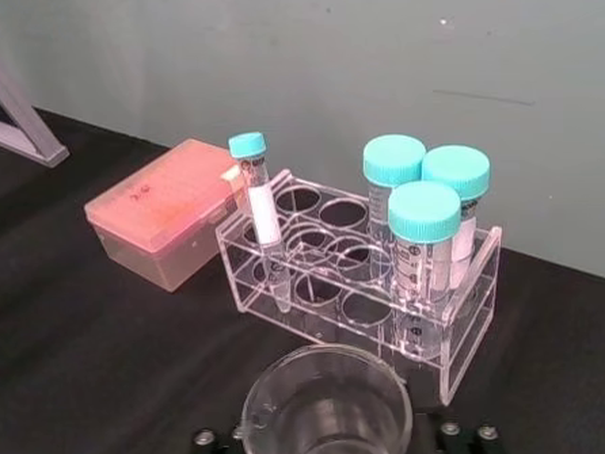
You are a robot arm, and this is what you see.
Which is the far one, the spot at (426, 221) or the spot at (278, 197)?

spot at (278, 197)

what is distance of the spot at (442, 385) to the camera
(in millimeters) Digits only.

294

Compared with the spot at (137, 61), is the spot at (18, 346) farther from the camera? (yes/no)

no

